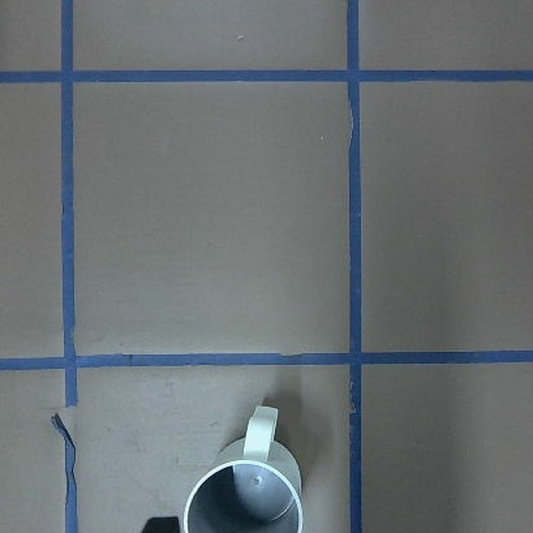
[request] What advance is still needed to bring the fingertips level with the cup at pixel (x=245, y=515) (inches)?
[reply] 13.1
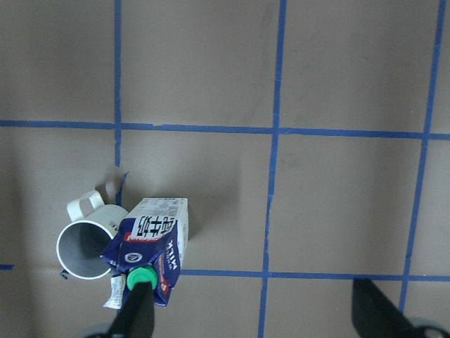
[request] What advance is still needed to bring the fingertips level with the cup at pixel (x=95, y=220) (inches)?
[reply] 11.0
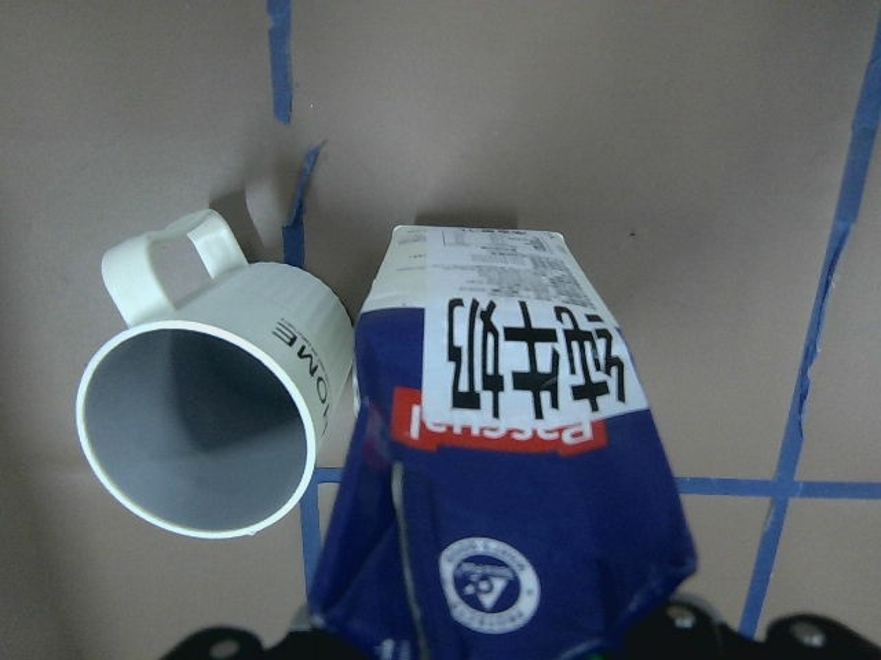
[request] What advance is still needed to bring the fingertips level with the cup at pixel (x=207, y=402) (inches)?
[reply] 5.0
